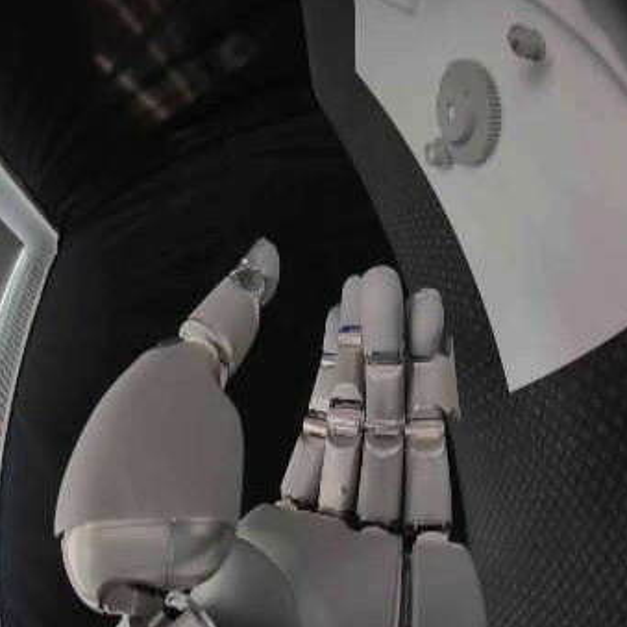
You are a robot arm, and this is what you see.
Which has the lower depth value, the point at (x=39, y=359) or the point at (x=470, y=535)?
The point at (x=470, y=535)
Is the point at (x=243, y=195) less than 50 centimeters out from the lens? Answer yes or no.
No
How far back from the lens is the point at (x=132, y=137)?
About 120.9 centimeters
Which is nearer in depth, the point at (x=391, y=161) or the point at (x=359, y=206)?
The point at (x=391, y=161)
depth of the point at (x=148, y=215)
About 115.0 centimeters
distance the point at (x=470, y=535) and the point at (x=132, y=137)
About 195.2 centimeters
